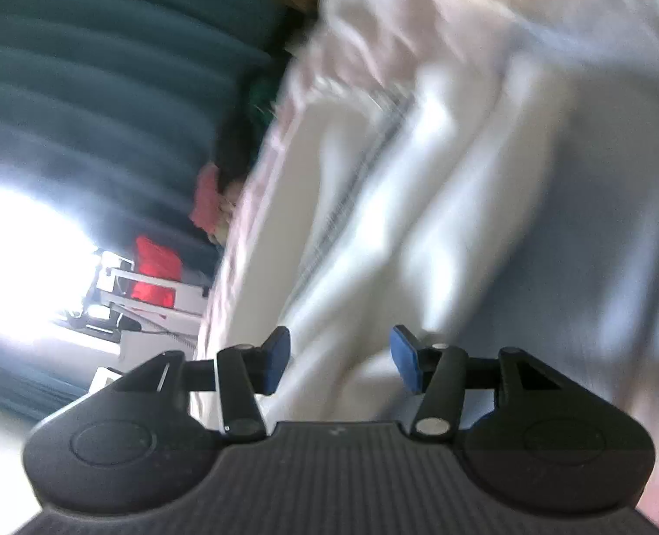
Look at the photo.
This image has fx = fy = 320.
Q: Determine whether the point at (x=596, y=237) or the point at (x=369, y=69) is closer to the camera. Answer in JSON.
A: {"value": "point at (x=596, y=237)"}
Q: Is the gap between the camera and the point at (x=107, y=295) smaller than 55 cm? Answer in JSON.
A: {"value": false}
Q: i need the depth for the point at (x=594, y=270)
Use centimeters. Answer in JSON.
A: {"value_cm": 10.9}
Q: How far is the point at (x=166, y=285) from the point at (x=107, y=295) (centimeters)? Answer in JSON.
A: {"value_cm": 25.0}
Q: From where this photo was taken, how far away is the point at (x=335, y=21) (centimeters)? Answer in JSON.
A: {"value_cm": 39.0}
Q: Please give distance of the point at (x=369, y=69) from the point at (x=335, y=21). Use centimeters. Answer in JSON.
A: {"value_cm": 16.4}
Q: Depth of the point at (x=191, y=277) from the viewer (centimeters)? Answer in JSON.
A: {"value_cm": 134.2}
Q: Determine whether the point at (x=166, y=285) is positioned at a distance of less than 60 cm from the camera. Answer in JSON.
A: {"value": false}
